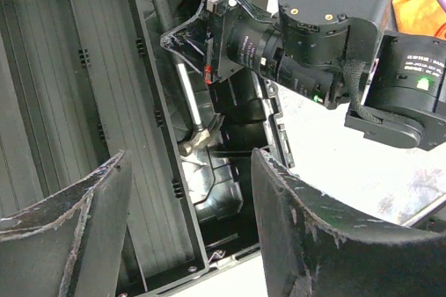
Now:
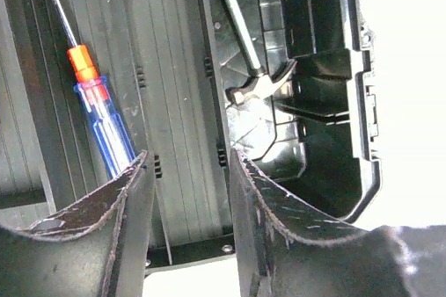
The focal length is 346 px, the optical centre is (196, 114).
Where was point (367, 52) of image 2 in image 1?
[273, 99]
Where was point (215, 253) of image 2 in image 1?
[183, 274]
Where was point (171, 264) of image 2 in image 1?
[147, 290]
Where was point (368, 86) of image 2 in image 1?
[279, 124]
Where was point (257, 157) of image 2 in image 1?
[201, 199]
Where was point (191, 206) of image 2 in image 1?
[156, 238]
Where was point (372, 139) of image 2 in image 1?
[289, 165]
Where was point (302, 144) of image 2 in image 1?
[237, 183]
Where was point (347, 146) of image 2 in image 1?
hidden
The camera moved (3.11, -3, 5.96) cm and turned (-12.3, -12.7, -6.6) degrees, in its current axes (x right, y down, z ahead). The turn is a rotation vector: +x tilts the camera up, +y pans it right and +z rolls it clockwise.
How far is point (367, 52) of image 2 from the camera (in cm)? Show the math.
In image 1: (273, 99)
Lens distortion: small
Without the rotation = (273, 99) rotated by (12.3, 12.7, 6.6) degrees = (369, 33)
Disparity in y = 33 - 52 = -19 px
Pixels from centre = 33 - 114 = -81 px
Depth = (focal length * move down - pixels from centre * move ahead) / disparity = (346 * (-3) - (-81) * 5.96) / (-19) = (-1038 - (-482.76)) / (-19) = -555.24 / (-19) = 29.2 cm
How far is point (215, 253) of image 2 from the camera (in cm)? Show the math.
In image 1: (183, 274)
Lens distortion: small
Without the rotation = (183, 274) rotated by (12.3, 12.7, 6.6) degrees = (245, 194)
Disparity in y = 194 - 253 = -59 px
Pixels from centre = 194 - 114 = 80 px
Depth = (focal length * move down - pixels from centre * move ahead) / disparity = (346 * (-3) - 80 * 5.96) / (-59) = (-1038 - 476.8) / (-59) = -1514.8 / (-59) = 25.7 cm
